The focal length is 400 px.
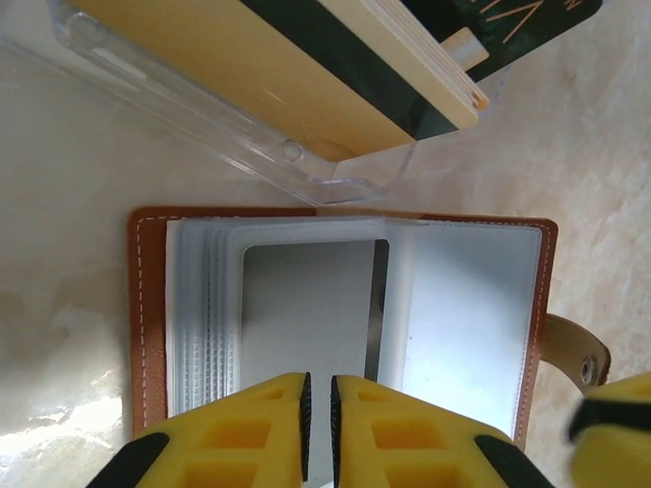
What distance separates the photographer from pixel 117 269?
4.11 inches

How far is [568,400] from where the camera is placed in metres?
0.289

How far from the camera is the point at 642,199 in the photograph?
309 millimetres

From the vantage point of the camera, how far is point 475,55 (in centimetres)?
9.3

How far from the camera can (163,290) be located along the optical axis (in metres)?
0.105

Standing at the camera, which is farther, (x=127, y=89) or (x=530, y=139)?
(x=530, y=139)

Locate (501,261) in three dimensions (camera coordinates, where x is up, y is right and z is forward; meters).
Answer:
(-0.005, 0.070, 0.153)

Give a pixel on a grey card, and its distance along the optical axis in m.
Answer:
(305, 305), 0.124 m

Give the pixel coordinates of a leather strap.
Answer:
(570, 351)

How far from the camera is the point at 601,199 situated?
26.6 cm

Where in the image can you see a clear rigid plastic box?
(305, 169)

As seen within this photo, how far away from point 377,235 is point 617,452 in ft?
0.265

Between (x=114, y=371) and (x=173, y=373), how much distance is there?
0.052 ft

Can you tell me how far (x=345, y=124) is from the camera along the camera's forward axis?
10.7 centimetres

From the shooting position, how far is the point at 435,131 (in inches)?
3.94

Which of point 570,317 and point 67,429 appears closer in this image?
point 67,429

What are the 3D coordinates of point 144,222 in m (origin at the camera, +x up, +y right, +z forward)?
(0.006, -0.044, 0.102)

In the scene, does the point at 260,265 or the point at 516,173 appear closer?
the point at 260,265

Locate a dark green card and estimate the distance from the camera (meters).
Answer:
(528, 20), 0.084 meters

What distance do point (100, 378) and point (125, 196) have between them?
1.93 inches

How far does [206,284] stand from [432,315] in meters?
0.083
